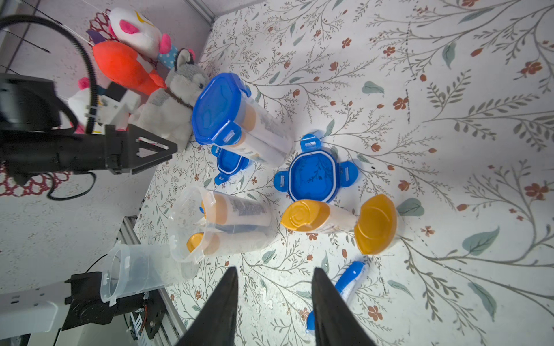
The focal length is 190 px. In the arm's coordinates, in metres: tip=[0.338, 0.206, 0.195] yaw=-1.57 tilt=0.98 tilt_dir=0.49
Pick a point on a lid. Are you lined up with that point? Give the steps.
Lid: at (218, 103)
Spot straight below the gripper: (360, 261)
Gap right in the picture ≈ -0.106 m
Gap up in the picture ≈ 0.164 m
Picture right, in the arm's axes = (cos(yaw), sin(yaw)) = (cos(-1.57), sin(-1.57)) = (0.001, -1.000)
Picture up, in the arm's axes = (-sin(yaw), cos(yaw)) = (1.000, 0.001)
Move = gap right × picture right + gap up × picture up = -0.106 × (0.001, -1.000) + 0.164 × (1.000, 0.001) = (0.164, 0.106) m
New position = tip + move = (0.338, 0.206) + (0.164, 0.106) = (0.502, 0.312) m
Distance to move = √(0.164² + 0.106²) = 0.195 m
Lined up (within 0.02 m)? 0.195 ≥ 0.02, so no
